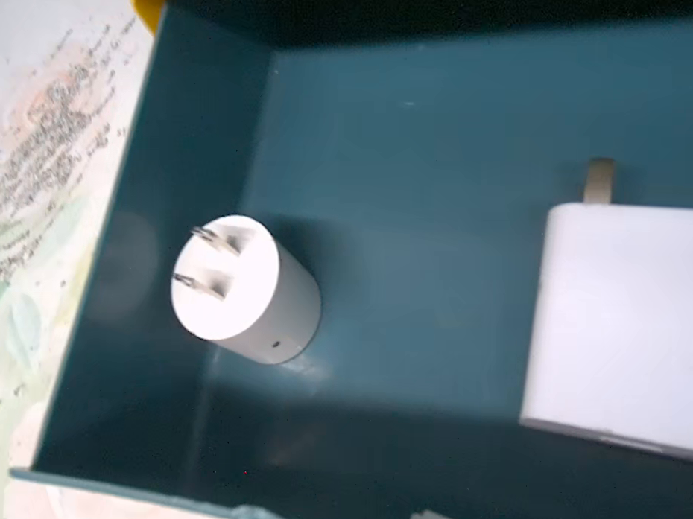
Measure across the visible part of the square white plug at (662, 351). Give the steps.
Physical size ≈ 4.6 cm
Edges: (652, 449), (679, 209)
Size in pixels = √((679 − 652)² + (449 − 209)²) = 242 px
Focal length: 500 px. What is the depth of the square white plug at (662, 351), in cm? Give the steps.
Depth = focal length × physical size / size in pixels = 500 × 4.6 / 242 = 9.5 cm
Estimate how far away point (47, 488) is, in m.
0.188
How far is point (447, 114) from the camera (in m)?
0.162
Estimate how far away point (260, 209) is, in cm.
17.7
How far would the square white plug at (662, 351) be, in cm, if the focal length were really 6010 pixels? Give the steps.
Depth = focal length × physical size / size in pixels = 6010 × 4.6 / 242 = 114.2 cm
